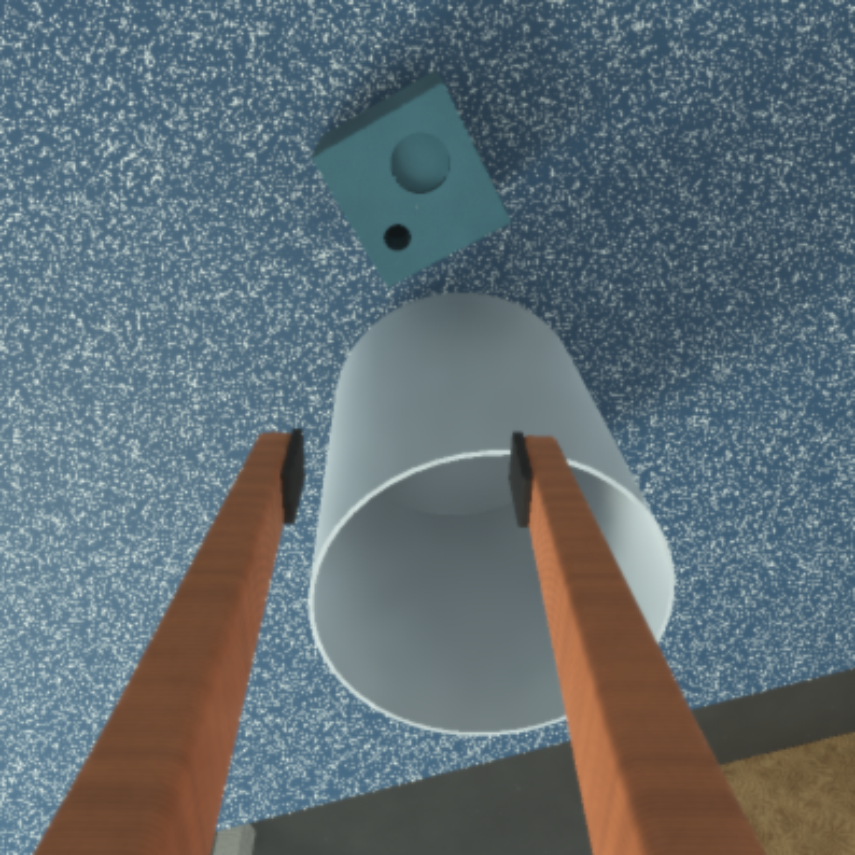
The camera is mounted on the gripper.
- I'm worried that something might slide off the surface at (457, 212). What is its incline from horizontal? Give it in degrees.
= 0
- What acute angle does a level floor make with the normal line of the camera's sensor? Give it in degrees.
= 61
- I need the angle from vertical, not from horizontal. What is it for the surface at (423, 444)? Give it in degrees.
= 0
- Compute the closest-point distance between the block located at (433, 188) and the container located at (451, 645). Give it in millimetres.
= 28
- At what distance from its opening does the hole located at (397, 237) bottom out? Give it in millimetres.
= 19
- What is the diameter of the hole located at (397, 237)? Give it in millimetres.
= 11
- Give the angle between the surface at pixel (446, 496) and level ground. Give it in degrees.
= 0
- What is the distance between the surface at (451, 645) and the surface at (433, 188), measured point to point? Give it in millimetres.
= 194
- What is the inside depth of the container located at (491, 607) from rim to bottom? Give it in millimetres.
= 141
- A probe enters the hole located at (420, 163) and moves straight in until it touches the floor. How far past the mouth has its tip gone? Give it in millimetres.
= 4
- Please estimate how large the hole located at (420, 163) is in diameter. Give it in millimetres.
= 23
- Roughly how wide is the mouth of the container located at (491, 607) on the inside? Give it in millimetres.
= 125
